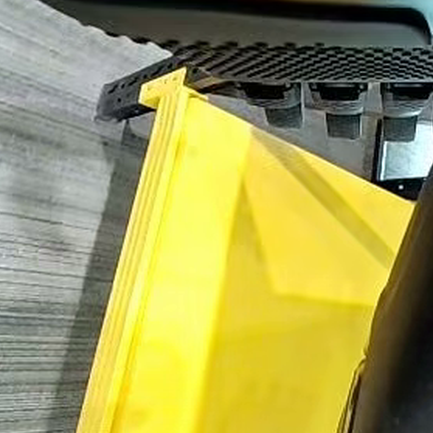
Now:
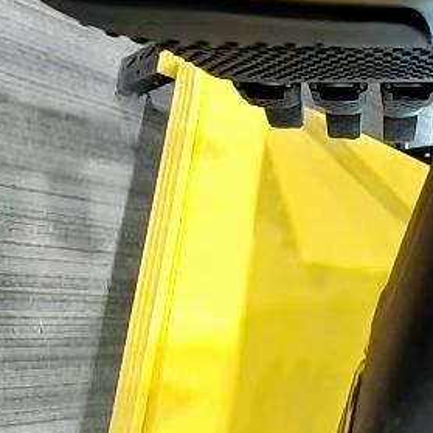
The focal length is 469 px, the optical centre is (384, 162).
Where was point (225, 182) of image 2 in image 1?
[199, 212]
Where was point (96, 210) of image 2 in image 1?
[68, 233]
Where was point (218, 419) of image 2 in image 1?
out of view
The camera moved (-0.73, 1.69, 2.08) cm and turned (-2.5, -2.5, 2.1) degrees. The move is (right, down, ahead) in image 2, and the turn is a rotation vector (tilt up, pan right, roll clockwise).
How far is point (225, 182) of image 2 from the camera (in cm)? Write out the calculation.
In image 1: (199, 212)
Lens distortion: small
Corrected for the turn = (199, 212) rotated by (2.5, 2.5, -2.1) degrees = (224, 197)
Disparity in y = 197 - 182 = 15 px
Pixels from centre = 197 - 162 = 35 px
Depth = (focal length * move down - pixels from centre * move ahead) / disparity = (469 * 1.69 - 35 * 2.08) / 15 = (792.61 - 72.8) / 15 = 719.81 / 15 = 48.0 cm
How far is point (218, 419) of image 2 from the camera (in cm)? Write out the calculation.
In image 1: out of view, so can't triangulate
Depth by eye ≈ 44.4 cm
